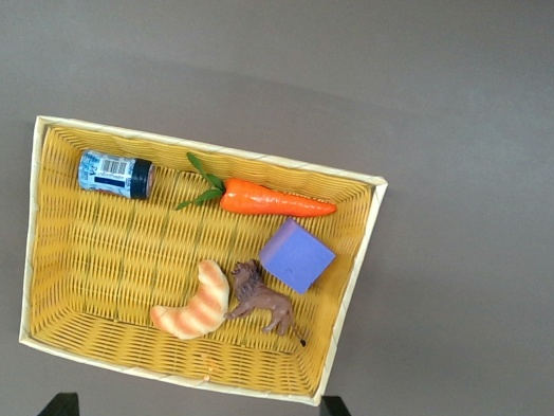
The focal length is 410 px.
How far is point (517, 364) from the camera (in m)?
0.557
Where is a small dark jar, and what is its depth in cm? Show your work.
Location: (114, 174)
Edge pixels: (79, 169), (150, 181)
Size in pixels = √((150 − 79)² + (181 − 169)²) = 72 px
Actual size ≈ 8.1 cm
Distance from the camera = focal length × actual size ÷ size in pixels = 410 × 8.1 ÷ 72 = 46.1 cm
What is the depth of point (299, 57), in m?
0.473
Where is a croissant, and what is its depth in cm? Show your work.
Location: (195, 305)
Edge pixels: (169, 332), (226, 278)
Size in pixels = √((226 − 169)² + (332 − 278)²) = 79 px
Actual size ≈ 10.2 cm
Distance from the camera = focal length × actual size ÷ size in pixels = 410 × 10.2 ÷ 79 = 52.9 cm
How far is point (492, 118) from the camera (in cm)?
48.4
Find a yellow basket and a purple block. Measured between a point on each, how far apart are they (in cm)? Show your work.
Yellow basket: pixel (59, 265), depth ≈ 52.9 cm
Purple block: pixel (297, 254), depth ≈ 47.4 cm
Gap in the image plane ≈ 29.9 cm
Depth gap = 52.9 − 47.4 = 5.5 cm
Total distance = √(gap in the image plane² + depth gap²) = √(29.9² + 5.5²) = 30.4 cm
